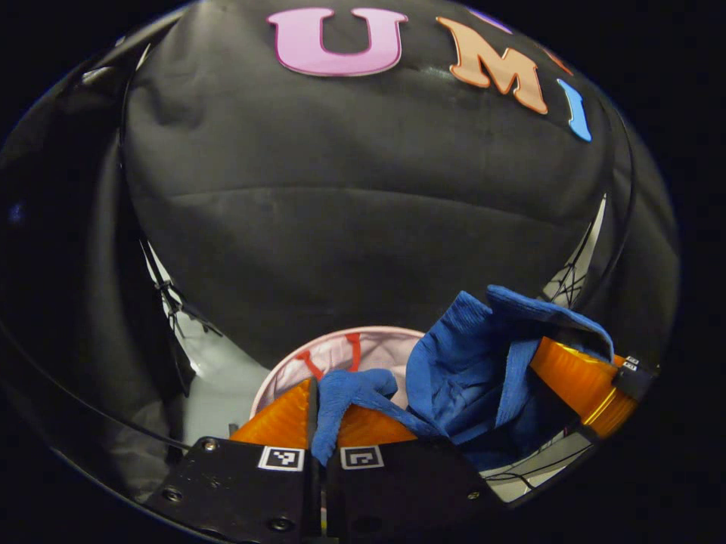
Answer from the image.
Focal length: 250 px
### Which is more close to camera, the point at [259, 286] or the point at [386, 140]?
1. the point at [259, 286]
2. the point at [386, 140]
2.

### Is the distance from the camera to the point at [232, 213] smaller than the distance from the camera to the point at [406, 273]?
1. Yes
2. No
1.

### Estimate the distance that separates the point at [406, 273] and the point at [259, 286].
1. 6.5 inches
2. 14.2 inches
2.

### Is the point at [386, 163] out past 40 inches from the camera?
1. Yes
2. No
2.

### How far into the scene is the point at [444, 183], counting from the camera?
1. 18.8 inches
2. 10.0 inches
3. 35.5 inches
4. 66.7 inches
1.

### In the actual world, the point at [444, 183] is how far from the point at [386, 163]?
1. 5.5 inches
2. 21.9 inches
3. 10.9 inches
1.

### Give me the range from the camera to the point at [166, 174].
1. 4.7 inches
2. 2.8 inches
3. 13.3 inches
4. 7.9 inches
3.

